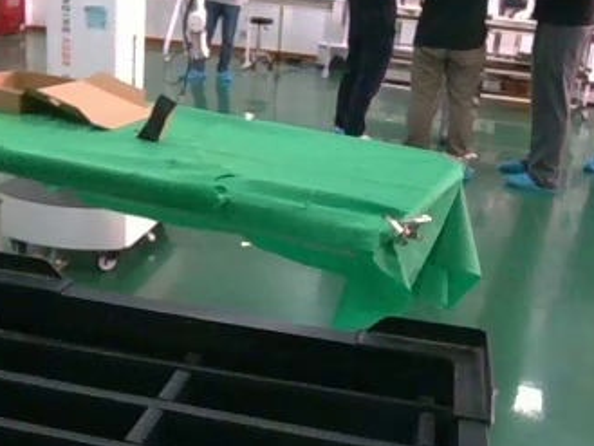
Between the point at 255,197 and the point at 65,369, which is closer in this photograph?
the point at 65,369

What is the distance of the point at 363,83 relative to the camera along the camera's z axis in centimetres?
414.0

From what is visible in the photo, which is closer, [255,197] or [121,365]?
[121,365]

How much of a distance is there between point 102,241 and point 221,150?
143.6cm

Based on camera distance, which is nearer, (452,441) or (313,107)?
(452,441)

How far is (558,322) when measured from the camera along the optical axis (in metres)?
2.492

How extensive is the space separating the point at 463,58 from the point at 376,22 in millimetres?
608

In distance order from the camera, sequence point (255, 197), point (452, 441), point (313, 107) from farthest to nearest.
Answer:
1. point (313, 107)
2. point (255, 197)
3. point (452, 441)

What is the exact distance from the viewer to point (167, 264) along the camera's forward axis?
258.2cm

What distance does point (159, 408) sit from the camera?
0.435 m

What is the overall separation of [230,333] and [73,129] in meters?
0.811

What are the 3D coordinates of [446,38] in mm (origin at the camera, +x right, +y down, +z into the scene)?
(771, -948, 3595)

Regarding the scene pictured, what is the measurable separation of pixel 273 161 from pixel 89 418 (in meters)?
0.595

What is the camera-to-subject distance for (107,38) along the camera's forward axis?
7.642 feet

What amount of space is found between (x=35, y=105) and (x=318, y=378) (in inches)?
37.77

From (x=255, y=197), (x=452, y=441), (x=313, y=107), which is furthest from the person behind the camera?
(x=313, y=107)

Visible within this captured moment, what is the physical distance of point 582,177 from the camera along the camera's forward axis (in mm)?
4316

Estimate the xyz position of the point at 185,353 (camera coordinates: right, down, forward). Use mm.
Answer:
(-80, 93, 512)

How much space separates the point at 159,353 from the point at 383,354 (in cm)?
16.1

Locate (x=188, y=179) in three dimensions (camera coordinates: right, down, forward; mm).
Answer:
(-140, -57, 927)

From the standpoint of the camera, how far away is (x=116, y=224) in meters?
2.381

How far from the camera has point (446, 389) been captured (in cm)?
48.8

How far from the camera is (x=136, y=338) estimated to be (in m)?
0.518
